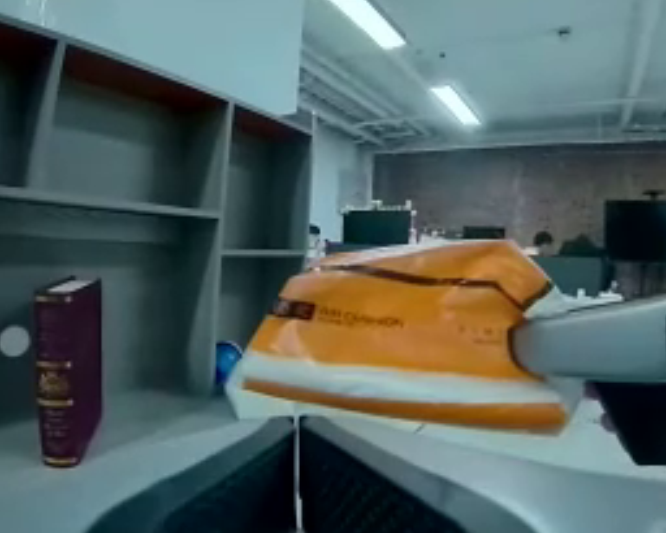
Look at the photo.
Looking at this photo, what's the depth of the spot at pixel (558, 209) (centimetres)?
439.5 centimetres
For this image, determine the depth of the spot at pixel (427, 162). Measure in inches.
197.0 inches
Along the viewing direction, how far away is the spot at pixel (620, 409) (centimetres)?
17.0 centimetres
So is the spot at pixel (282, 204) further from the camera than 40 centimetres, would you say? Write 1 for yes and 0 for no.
1
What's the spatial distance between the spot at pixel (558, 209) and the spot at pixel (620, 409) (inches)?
196.4 inches
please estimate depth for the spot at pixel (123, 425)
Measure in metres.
0.544 metres
